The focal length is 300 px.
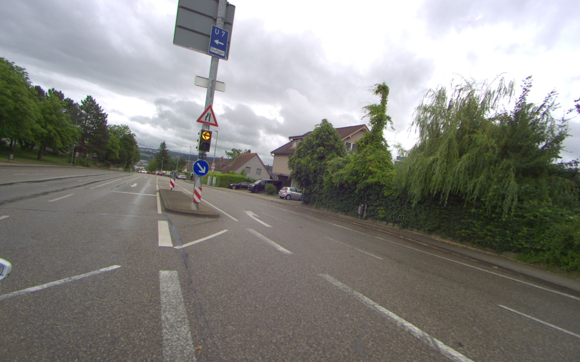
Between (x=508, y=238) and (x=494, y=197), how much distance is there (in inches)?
65.9

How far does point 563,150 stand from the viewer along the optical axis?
11.6 meters

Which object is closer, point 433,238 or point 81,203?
point 81,203

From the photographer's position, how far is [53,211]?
26.1ft

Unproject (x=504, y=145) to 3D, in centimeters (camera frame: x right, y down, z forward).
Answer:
(864, -169, 1210)

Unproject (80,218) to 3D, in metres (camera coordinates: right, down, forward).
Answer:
(-5.29, 0.72, 7.48)

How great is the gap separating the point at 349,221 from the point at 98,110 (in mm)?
70102

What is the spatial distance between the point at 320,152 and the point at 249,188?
18138mm

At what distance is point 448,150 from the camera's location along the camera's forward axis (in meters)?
13.2

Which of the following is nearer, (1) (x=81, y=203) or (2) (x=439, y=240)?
(1) (x=81, y=203)

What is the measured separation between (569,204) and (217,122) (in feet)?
43.1

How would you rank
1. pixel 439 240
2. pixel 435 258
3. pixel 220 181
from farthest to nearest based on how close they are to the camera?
pixel 220 181 → pixel 439 240 → pixel 435 258

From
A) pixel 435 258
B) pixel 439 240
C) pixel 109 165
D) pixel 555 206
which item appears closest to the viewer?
pixel 435 258

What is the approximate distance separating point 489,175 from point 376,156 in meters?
7.64

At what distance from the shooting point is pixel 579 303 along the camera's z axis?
21.8 ft

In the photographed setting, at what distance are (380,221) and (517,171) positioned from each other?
26.2 ft

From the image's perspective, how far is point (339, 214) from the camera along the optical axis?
23050 millimetres

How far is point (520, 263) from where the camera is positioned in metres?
10.9

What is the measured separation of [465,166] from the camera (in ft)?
39.7

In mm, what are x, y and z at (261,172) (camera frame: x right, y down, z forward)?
(-5911, -3246, 58609)

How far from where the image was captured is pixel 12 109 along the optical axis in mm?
29956

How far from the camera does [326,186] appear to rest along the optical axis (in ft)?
82.4

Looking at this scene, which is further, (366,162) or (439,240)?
(366,162)
